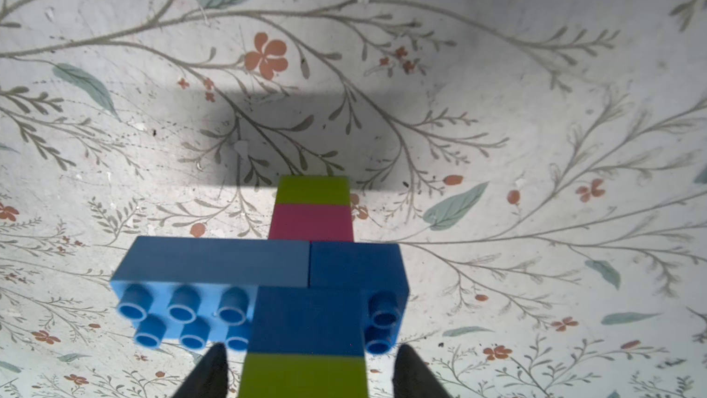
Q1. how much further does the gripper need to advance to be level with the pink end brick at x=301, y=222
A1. Something like 39 mm.

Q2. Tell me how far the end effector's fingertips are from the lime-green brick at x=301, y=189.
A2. The fingertips are 64 mm from the lime-green brick at x=301, y=189.

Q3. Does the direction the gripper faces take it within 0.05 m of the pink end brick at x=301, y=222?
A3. yes

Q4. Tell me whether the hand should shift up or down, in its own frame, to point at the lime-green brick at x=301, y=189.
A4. In the end effector's frame, pointing straight at the lime-green brick at x=301, y=189 requires the gripper to move up.

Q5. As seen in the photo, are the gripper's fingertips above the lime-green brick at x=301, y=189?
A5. No.

